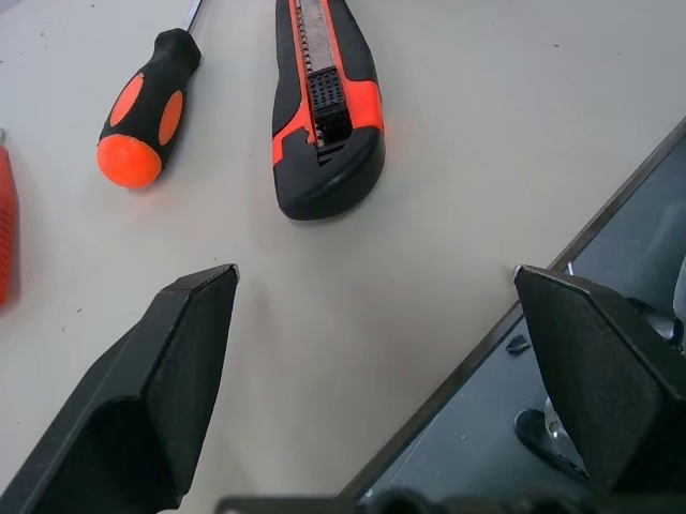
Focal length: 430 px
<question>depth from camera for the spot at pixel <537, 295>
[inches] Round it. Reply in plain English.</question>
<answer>Close to 4 inches.</answer>
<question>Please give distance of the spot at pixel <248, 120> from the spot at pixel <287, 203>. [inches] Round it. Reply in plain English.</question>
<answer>Close to 2 inches.</answer>
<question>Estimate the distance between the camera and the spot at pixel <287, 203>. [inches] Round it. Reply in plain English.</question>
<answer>Depth: 5 inches.</answer>
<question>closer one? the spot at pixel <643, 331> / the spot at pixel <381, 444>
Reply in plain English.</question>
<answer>The nearer one is the spot at pixel <643, 331>.</answer>
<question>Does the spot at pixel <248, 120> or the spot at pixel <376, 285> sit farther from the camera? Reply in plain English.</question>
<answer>The spot at pixel <248, 120>, I'd say.</answer>
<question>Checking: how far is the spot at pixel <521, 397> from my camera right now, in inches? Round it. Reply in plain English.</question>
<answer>Depth: 4 inches.</answer>
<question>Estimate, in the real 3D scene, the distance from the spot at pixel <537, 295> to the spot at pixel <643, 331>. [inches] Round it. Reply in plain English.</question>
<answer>Best guess: 1 inch.</answer>
